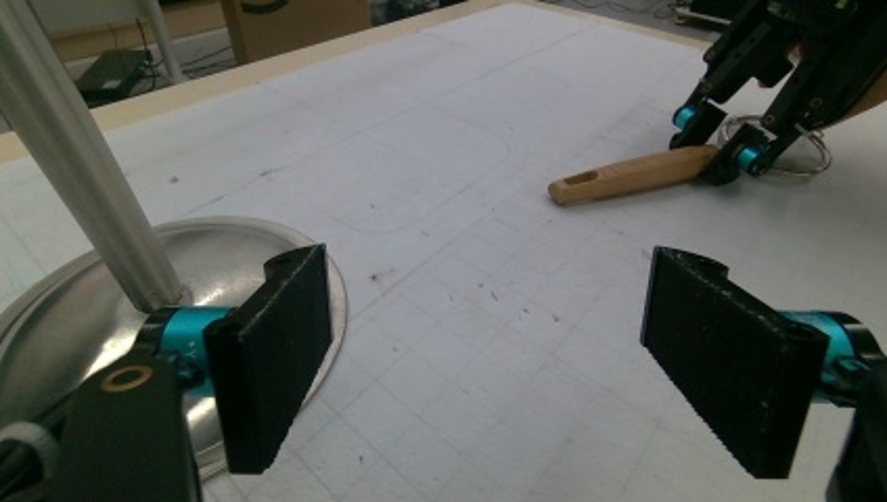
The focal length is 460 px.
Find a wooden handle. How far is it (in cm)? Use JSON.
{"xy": [632, 174], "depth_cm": 27.8}
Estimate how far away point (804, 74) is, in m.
0.254
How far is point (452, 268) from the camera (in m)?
0.236
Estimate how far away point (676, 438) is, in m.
0.173
